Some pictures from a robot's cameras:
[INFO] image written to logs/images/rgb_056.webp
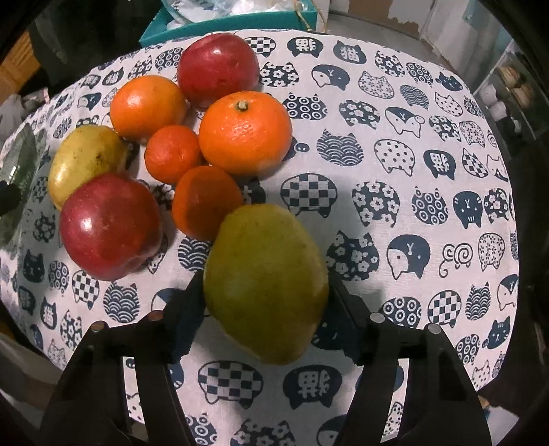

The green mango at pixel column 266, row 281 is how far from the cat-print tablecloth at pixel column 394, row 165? 6 inches
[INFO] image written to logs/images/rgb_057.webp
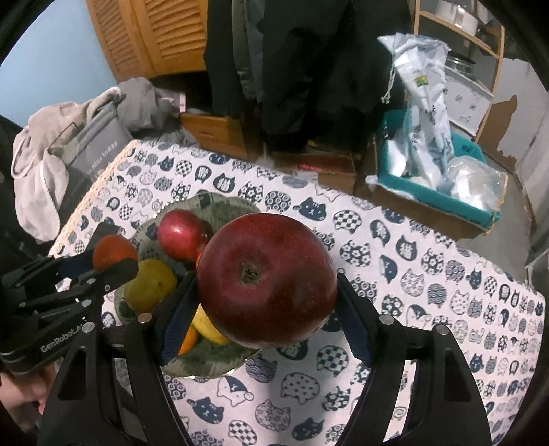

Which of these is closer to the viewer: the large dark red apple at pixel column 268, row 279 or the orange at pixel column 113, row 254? the large dark red apple
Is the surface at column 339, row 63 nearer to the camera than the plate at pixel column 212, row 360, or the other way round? the plate at pixel column 212, row 360
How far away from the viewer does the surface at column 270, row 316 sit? 3 inches
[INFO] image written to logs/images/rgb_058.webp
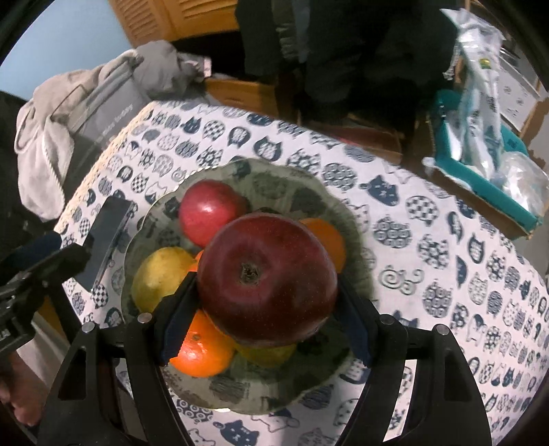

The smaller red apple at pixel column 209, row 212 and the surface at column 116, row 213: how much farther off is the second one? 4 inches
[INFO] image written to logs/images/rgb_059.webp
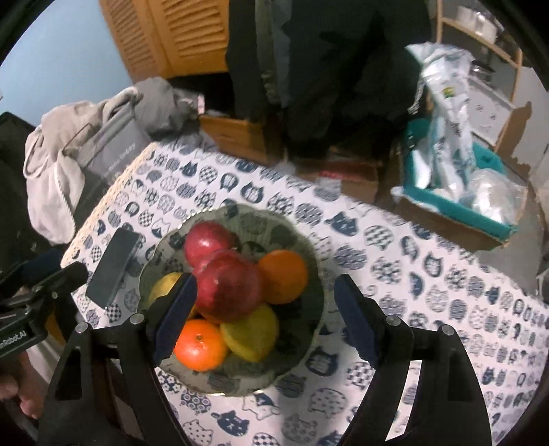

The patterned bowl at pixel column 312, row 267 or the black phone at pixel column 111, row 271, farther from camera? the black phone
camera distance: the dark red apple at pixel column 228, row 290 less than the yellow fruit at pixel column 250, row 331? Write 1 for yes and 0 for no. 1
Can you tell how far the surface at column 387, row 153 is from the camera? 21 inches
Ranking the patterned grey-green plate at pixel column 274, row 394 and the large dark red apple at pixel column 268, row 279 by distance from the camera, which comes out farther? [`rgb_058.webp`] the patterned grey-green plate
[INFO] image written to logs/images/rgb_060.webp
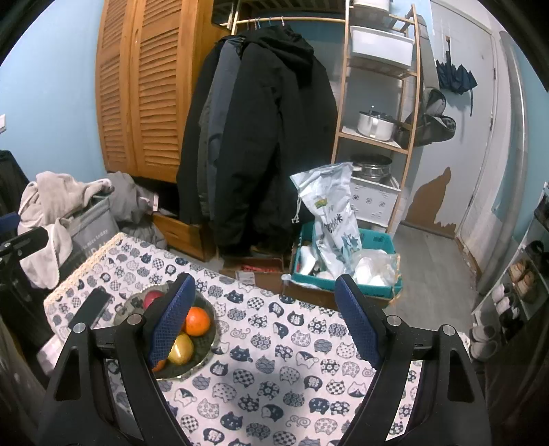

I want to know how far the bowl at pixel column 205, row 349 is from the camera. 14 inches
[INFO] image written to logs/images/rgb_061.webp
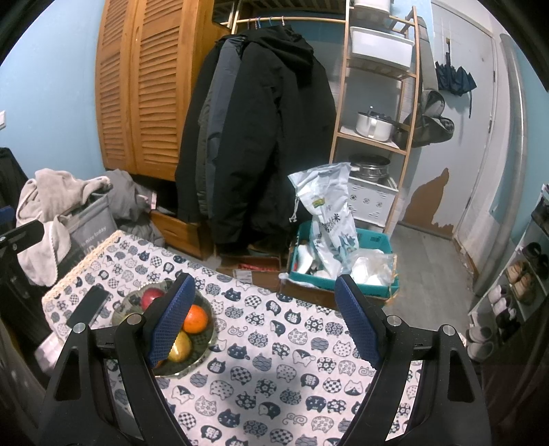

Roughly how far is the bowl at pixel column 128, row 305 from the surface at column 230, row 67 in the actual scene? 29 inches
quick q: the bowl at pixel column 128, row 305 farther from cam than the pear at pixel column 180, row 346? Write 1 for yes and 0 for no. 1
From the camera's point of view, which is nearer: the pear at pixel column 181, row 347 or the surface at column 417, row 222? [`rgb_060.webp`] the pear at pixel column 181, row 347
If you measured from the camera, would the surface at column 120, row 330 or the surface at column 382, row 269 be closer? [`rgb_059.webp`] the surface at column 120, row 330
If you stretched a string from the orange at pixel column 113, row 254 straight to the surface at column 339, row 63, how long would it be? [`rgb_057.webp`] 22 inches
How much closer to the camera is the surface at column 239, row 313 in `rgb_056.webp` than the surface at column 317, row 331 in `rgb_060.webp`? 13 inches
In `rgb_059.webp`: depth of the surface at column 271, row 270 8 inches
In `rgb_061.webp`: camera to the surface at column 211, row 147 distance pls 24 inches
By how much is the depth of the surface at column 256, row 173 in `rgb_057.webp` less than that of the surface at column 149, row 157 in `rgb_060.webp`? 20 inches
